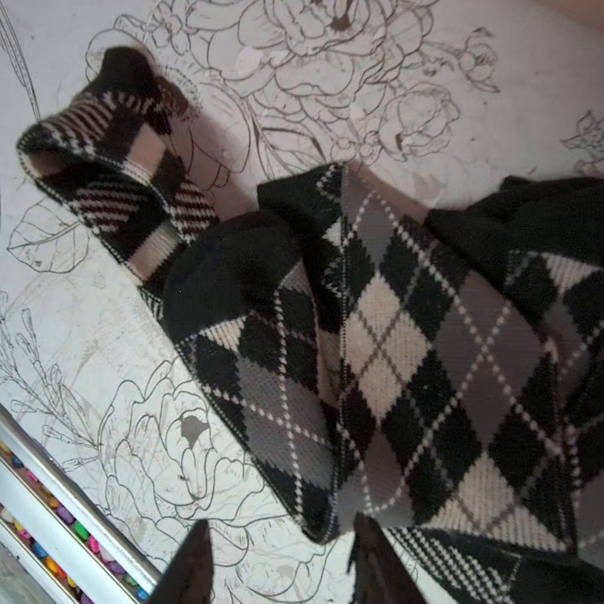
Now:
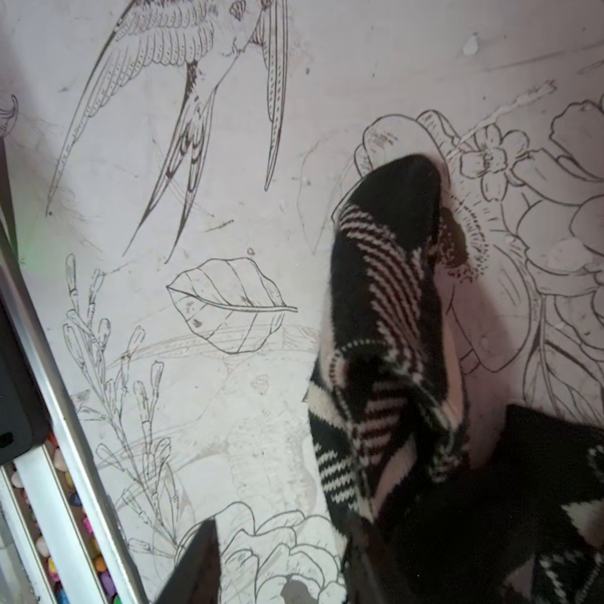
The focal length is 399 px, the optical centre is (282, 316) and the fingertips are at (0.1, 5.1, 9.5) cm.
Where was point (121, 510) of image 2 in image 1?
[47, 444]
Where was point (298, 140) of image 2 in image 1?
[47, 88]
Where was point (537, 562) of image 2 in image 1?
[313, 279]
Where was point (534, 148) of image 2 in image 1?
[193, 1]
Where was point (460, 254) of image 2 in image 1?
[182, 103]
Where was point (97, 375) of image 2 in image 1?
out of view
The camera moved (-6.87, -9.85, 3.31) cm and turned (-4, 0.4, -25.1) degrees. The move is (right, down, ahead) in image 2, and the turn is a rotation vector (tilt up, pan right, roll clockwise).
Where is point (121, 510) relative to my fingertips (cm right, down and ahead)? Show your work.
Match in image 1: (47, 444)
Lens distortion: small
With the camera's turn undone = (47, 444) rotated by (4, -0.4, 25.1) degrees = (20, 305)
Shift in y = 305 − 510 = -205 px
Pixels from centre = 305 − 316 = -11 px
Depth = (focal length × move down − pixels from centre × move ahead) / shift = (399 × (-9.85) − (-11) × 3.31) / (-205) = (-3930.15 − (-36.41)) / (-205) = -3893.74 / (-205) = 19.0 cm
Right of the camera ≈ -7.7 cm
Down from the camera ≈ 8.6 cm
From the fingertips = (right, down, depth) − fingertips = (-7.7, 8.6, 19.0) − (0.1, 5.1, 9.5) = (-7.8, 3.5, 9.5) cm
Would closing now pinch that exact spot? no
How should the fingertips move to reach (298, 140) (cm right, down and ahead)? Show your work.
Match in image 1: (47, 88)
Lens distortion: small
With the camera's turn undone = (47, 88) rotated by (4, -0.4, 25.1) degrees = (163, -36)
Shift in y = -36 − 140 = -176 px
Pixels from centre = -36 − 316 = -352 px
Depth = (focal length × move down − pixels from centre × move ahead) / shift = (399 × (-9.85) − (-352) × 3.31) / (-176) = (-3930.15 − (-1165.12)) / (-176) = -2765.03 / (-176) = 15.7 cm
Right of the camera ≈ 0.6 cm
Down from the camera ≈ -6.5 cm
From the fingertips = (right, down, depth) − fingertips = (0.6, -6.5, 15.7) − (0.1, 5.1, 9.5) = (0.5, -11.6, 6.2) cm
Would closing now pinch that exact spot? no
